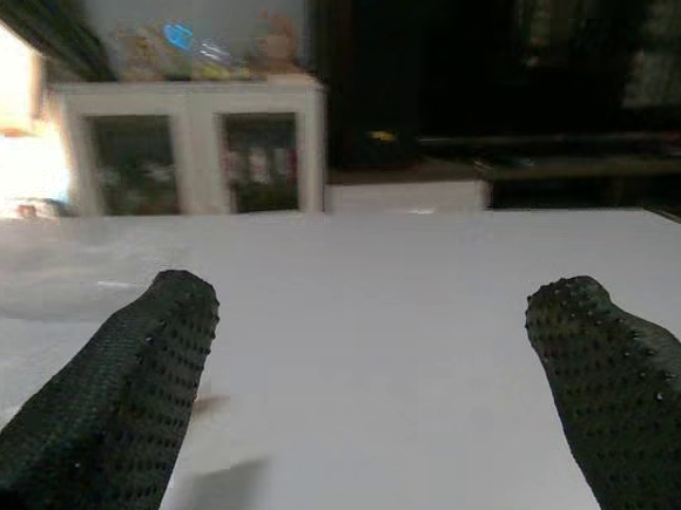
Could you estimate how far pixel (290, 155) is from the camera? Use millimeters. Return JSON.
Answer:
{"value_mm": 1267}
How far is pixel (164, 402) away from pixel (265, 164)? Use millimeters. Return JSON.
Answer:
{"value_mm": 1245}
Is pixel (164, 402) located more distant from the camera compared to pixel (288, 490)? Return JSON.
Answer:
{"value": false}
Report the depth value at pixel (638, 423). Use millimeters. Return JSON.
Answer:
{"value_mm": 69}
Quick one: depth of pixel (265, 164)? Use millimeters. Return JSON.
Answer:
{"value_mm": 1278}
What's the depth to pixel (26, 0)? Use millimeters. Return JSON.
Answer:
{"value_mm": 1238}
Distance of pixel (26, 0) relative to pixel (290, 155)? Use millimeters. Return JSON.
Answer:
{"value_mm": 791}
